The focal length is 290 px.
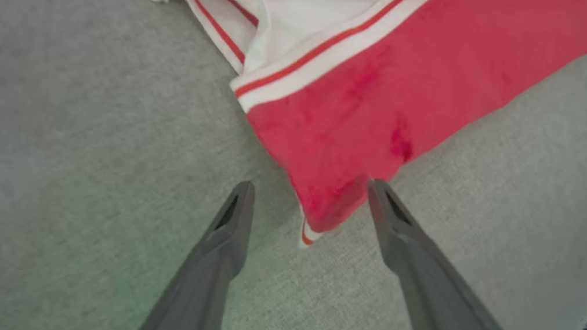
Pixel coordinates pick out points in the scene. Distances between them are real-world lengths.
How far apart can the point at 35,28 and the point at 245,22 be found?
92mm

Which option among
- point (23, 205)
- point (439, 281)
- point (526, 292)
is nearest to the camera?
point (439, 281)

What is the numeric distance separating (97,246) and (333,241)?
10.2 cm

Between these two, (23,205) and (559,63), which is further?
(559,63)

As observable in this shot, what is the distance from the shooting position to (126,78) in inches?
5.16

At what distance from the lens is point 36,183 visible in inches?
4.71

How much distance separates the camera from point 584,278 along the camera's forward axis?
0.219m

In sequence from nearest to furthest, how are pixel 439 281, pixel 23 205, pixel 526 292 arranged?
pixel 439 281, pixel 23 205, pixel 526 292

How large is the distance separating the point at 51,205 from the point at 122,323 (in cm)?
5.5

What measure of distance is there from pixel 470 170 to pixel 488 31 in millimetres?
96

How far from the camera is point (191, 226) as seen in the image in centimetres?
13.0

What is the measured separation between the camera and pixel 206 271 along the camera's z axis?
0.223ft

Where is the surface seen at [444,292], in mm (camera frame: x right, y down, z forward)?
(33, 28, 63)

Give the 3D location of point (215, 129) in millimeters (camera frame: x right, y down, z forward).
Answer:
(-37, -17, 137)

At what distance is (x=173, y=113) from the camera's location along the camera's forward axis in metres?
0.134

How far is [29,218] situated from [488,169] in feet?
0.779

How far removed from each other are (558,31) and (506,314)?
21.5cm

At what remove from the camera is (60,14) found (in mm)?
129

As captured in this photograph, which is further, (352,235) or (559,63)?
(559,63)

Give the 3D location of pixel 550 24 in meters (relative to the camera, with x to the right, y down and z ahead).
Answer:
(0.200, -0.109, 0.196)

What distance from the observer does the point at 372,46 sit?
0.153 meters

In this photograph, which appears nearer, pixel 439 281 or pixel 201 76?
pixel 439 281

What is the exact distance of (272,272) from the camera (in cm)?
13.7
